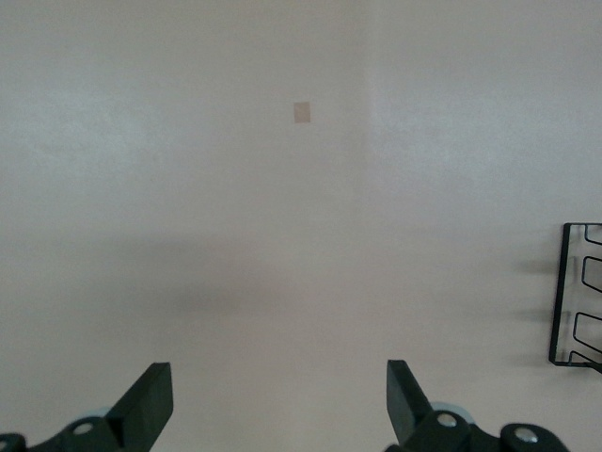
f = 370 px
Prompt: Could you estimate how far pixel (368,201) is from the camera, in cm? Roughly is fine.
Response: 55 cm

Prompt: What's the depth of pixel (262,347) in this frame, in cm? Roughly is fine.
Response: 59 cm

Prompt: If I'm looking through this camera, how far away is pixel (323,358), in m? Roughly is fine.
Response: 0.59 m

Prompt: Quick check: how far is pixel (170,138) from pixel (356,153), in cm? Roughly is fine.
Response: 28 cm

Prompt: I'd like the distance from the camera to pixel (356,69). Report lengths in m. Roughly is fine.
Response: 0.53 m

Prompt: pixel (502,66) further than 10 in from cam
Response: yes

